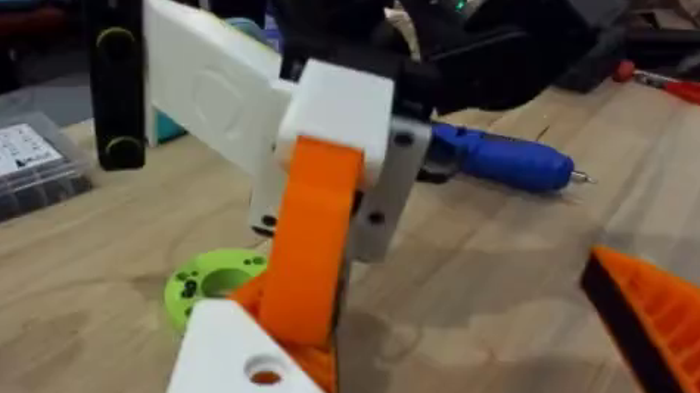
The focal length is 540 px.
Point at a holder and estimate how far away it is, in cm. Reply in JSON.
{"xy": [208, 283], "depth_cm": 40.1}
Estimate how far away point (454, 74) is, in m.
0.279
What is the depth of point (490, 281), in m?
0.440
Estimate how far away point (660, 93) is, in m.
0.794
